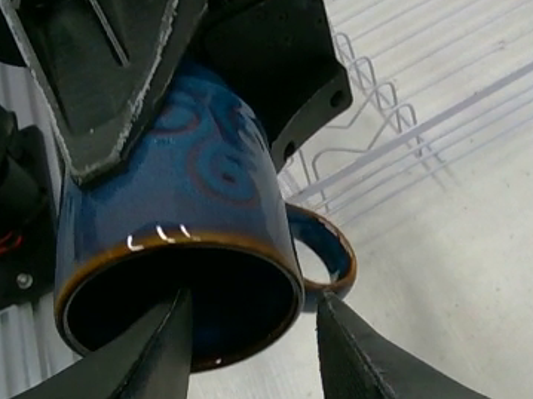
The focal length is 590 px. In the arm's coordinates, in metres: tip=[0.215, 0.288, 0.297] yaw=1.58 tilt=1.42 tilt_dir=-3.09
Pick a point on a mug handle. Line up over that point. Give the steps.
Mug handle: pixel (311, 230)
Spot straight below the gripper: (249, 288)
Error right in the image ≈ 0.013 m
Error up in the image ≈ 0.027 m
Image right, in the arm's axes = (cos(yaw), sin(yaw)) = (cos(1.58), sin(1.58)) = (-0.009, 1.000)
Image up, in the arm's axes = (-sin(yaw), cos(yaw)) = (-1.000, -0.009)
Move = error right · image right + error up · image up = 0.013 · (-0.009, 1.000) + 0.027 · (-1.000, -0.009) = (-0.027, 0.013) m
Target = tip + move = (0.215, 0.288) + (-0.027, 0.013) = (0.188, 0.301) m
Length of the move = √((-0.027)² + 0.013²) = 0.030 m
Already lined up (within 0.02 m)? 0.030 ≥ 0.02, so no
